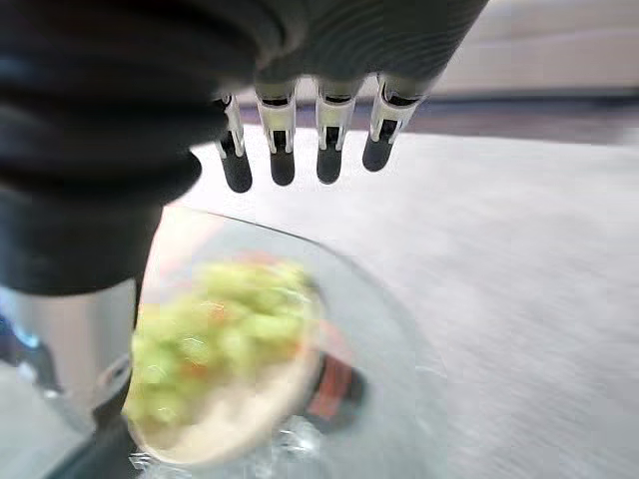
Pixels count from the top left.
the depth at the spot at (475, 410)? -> 21.7 in
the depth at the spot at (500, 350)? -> 23.5 in
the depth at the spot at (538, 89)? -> 36.2 in
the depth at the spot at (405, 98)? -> 4.5 in
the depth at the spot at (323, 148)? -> 7.0 in
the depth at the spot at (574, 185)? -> 30.9 in
